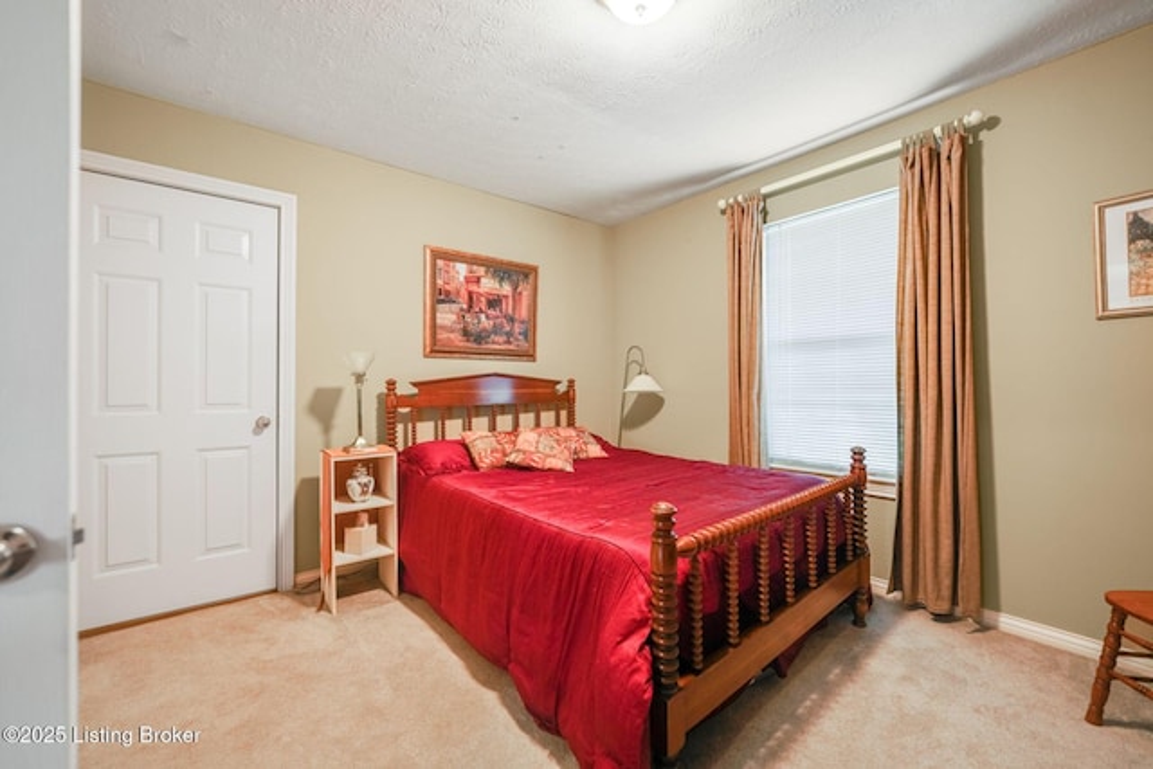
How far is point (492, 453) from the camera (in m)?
3.006
